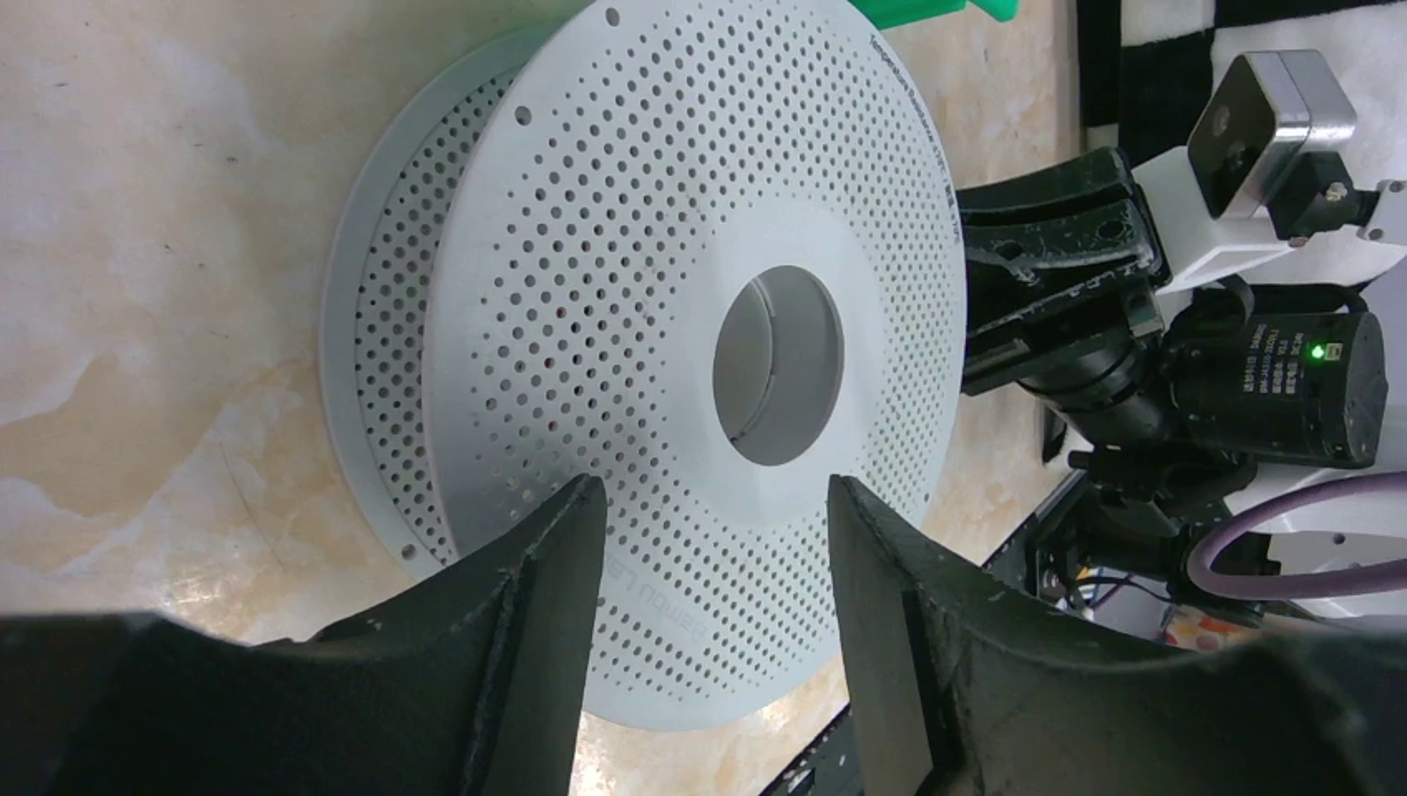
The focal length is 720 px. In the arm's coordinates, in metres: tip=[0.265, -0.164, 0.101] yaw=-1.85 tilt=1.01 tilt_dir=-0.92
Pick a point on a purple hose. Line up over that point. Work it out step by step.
Purple hose: pixel (1364, 579)
Going straight down, the gripper lands at: (646, 473)
Error right in the picture ≈ 0.401 m
Error up in the picture ≈ -0.103 m
Picture right, in the arm's axes = (cos(yaw), sin(yaw)) = (cos(-1.85), sin(-1.85)) = (-0.276, -0.961)
Picture up, in the arm's axes = (-sin(yaw), cos(yaw)) = (0.961, -0.276)
Move = error right × picture right + error up × picture up = 0.401 × (-0.276, -0.961) + (-0.103) × (0.961, -0.276) = (-0.210, -0.357) m
Goal = tip + move = (0.265, -0.164) + (-0.210, -0.357) = (0.055, -0.521) m
Length of the move = √((-0.210)² + (-0.357)²) = 0.414 m
Lined up before moving (within 0.02 m)? 0.414 ≥ 0.02, so no
